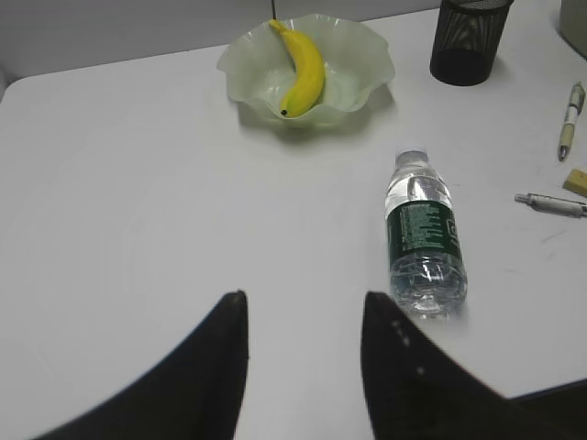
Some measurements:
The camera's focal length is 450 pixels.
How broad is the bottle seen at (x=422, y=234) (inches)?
2.2 in
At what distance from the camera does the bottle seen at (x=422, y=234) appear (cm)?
36.3 cm
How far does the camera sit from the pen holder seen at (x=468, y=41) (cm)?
54.0 cm
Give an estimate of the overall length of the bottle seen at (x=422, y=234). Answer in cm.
16.2 cm
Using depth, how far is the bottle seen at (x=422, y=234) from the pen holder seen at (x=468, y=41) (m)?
0.298 m
